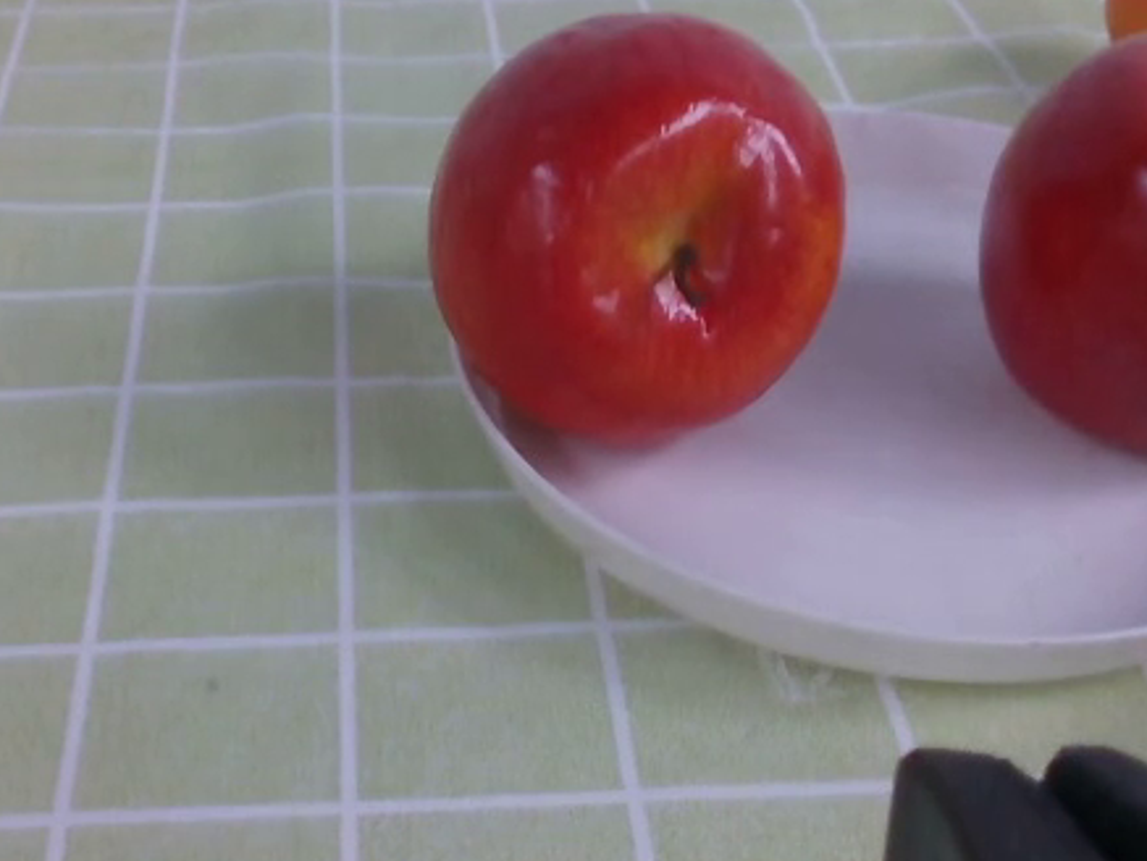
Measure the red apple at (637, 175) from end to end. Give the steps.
True span ≈ 7.9 cm
Edge pixels: (637, 14), (637, 442)
Apparent span = 442 − 14 = 428 px
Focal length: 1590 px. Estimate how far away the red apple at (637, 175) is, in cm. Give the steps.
Depth = focal length × true span / apparent span = 1590 × 7.9 / 428 = 29.3 cm
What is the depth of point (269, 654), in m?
0.293
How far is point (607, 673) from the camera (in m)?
0.289
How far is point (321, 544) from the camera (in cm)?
31.5
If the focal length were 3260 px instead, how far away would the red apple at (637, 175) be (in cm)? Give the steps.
Depth = focal length × true span / apparent span = 3260 × 7.9 / 428 = 60.2 cm
